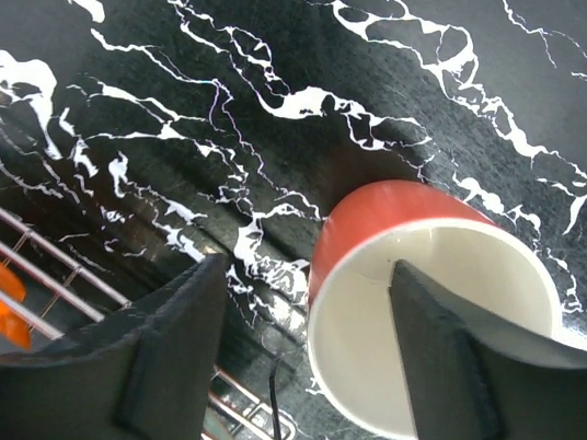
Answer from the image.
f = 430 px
Please tell me the depth of point 266,351 as seen from the camera.
(1) 25.9 cm (2) 42.8 cm
1
What's the distance to point 285,180 from the camera position?
(1) 22.7 cm (2) 13.0 cm
1
depth check: point 35,31 vs point 291,390, which is farther
(1) point 35,31 (2) point 291,390
2
Figure out whether point 56,19 or point 85,264 is nearer the camera.
(1) point 85,264 (2) point 56,19
2
Check whether the distance from the camera to point 180,349 exceeds 20 cm.
(1) Yes (2) No
2
